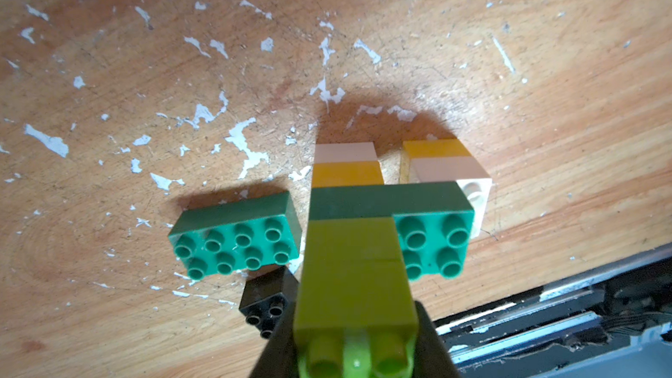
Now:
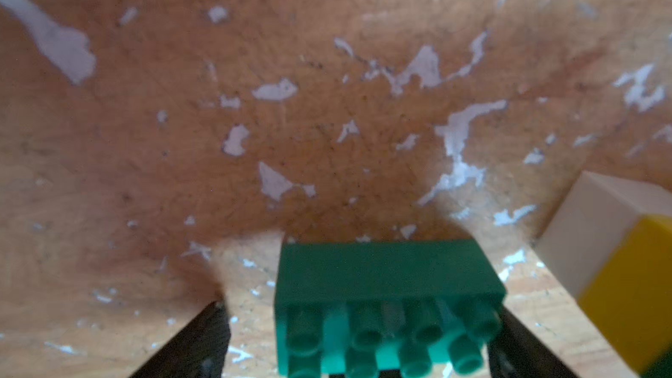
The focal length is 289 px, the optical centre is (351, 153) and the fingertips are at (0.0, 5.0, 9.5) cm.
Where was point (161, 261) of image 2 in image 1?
[128, 230]
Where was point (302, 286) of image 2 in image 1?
[183, 228]
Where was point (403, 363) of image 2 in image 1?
[246, 256]
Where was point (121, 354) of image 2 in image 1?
[130, 286]
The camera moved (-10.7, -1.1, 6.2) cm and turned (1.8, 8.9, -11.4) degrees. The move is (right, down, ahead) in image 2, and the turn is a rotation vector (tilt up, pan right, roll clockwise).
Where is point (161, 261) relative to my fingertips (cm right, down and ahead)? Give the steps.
Match in image 1: (128, 230)
Lens distortion: small
With the camera's turn undone = (128, 230) rotated by (-1.8, -8.9, 11.4) degrees = (29, 194)
Shift in x = 29 - 161 = -132 px
Pixels from centre = 29 - 351 = -322 px
Depth = (focal length * move right - pixels from centre * move ahead) / shift = (289 * (-10.7) - (-322) * 6.2) / (-132) = (-3092.3 - (-1996.4)) / (-132) = -1095.9 / (-132) = 8.3 cm
Right of the camera ~ -5.5 cm
Down from the camera ~ 2.9 cm
Offset = (right, down, depth) - fingertips = (-5.5, 2.9, 8.3) - (0.0, 5.0, 9.5) = (-5.5, -2.1, -1.2) cm
Would the fingertips close on that exact spot? no
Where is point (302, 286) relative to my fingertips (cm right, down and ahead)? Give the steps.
Match in image 1: (183, 228)
Lens distortion: small
With the camera's turn undone = (183, 228) rotated by (-1.8, -8.9, 11.4) degrees = (100, 203)
Shift in x = 100 - 302 = -202 px
Pixels from centre = 100 - 351 = -251 px
Depth = (focal length * move right - pixels from centre * move ahead) / shift = (289 * (-10.7) - (-251) * 6.2) / (-202) = (-3092.3 - (-1556.2)) / (-202) = -1536.1 / (-202) = 7.6 cm
Right of the camera ~ -1.3 cm
Down from the camera ~ 3.3 cm
Offset = (right, down, depth) - fingertips = (-1.3, 3.3, 7.6) - (0.0, 5.0, 9.5) = (-1.3, -1.7, -1.9) cm
Would the fingertips close on that exact spot? no
